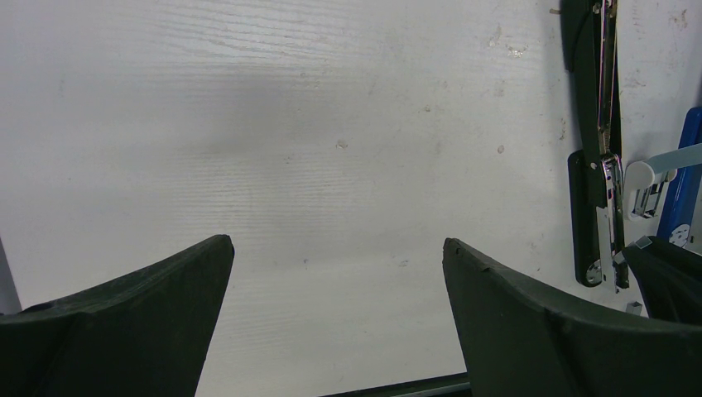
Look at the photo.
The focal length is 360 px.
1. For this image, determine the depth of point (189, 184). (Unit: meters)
About 0.251 meters
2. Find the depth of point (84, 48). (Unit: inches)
About 8.3 inches
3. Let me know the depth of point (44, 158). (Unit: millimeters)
About 225 millimeters
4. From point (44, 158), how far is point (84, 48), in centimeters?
About 7.5 centimeters
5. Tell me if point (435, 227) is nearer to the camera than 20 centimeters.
No
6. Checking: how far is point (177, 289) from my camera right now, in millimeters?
About 102 millimeters
